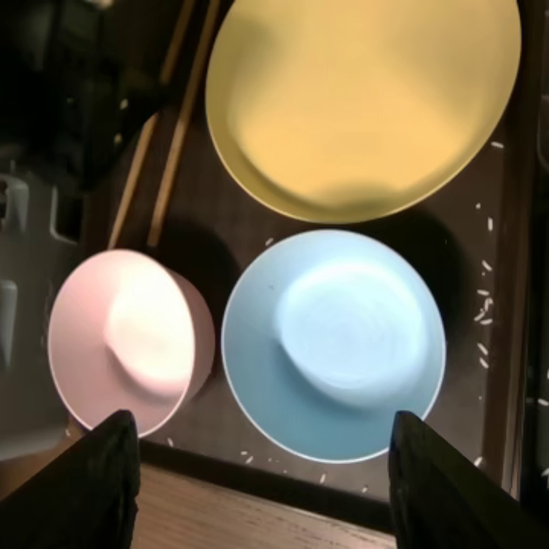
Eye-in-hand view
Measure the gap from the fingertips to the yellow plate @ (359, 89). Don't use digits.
Twenty-six centimetres.

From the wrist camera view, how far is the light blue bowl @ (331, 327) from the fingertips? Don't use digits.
Twenty-one centimetres.

